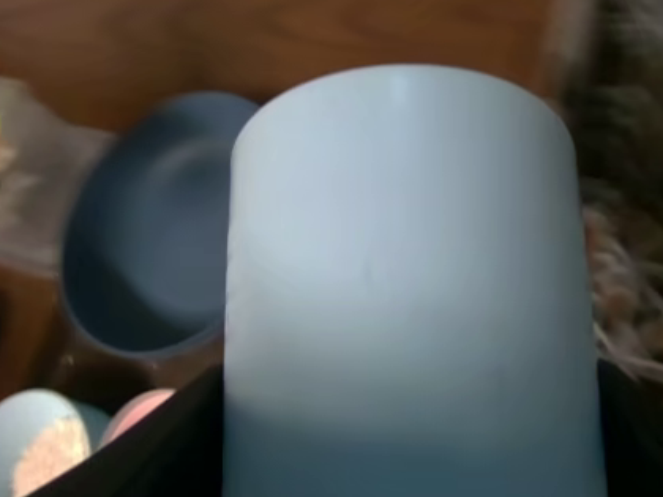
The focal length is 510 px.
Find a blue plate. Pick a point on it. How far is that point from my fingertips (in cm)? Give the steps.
Where the fingertips would meet: at (399, 408), depth ≈ 9.5 cm
Blue plate: at (144, 253), depth ≈ 41.9 cm
Forward = object depth - fingertip depth = 41.9 - 9.5 = 32.4 cm
Right of the fingertips ≈ -21.1 cm
Down from the fingertips ≈ -0.7 cm
Distance = √(forward² + right² + down²) = √(32.4² + (-21.1)² + (-0.7)²) = 38.7 cm
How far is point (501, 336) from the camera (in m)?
0.074
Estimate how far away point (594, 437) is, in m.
0.081
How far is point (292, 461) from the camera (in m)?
0.071
